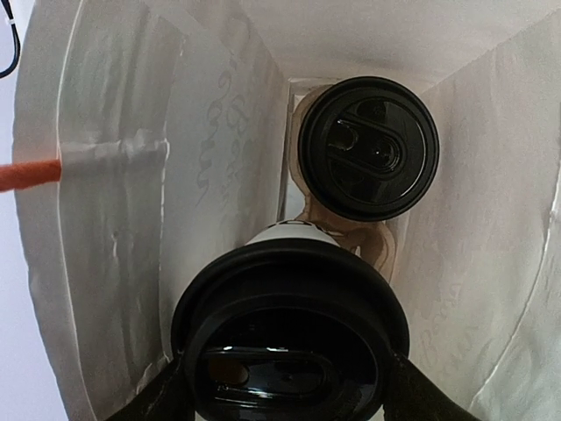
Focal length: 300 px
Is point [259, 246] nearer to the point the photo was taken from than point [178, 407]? Nope
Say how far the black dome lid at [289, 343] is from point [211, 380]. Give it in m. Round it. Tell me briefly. It comes to 0.03 m.
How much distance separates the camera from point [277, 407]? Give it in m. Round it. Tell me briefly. 0.08 m, roughly.
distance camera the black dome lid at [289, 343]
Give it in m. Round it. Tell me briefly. 0.08 m.
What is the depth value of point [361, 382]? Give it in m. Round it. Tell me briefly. About 0.08 m from the camera.
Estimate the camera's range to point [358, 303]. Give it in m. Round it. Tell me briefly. Roughly 0.08 m from the viewpoint.
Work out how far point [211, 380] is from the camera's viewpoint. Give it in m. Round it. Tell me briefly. 0.08 m.
